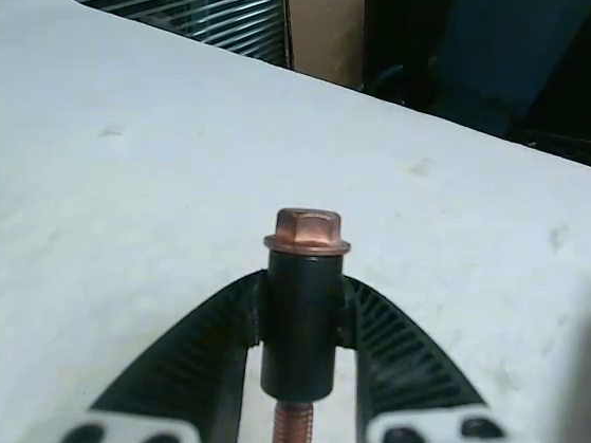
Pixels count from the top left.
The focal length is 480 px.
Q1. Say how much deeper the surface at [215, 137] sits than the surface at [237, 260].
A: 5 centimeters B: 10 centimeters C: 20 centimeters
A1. B

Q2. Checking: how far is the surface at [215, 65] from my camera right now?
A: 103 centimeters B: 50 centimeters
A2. B

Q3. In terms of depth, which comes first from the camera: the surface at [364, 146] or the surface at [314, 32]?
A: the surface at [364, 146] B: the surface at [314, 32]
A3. A

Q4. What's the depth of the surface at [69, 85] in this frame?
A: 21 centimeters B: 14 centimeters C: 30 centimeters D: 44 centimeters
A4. D

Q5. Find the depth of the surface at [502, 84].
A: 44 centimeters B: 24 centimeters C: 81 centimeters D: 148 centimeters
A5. A

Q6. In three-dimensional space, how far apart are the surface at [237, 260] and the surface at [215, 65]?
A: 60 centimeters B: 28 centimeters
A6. B

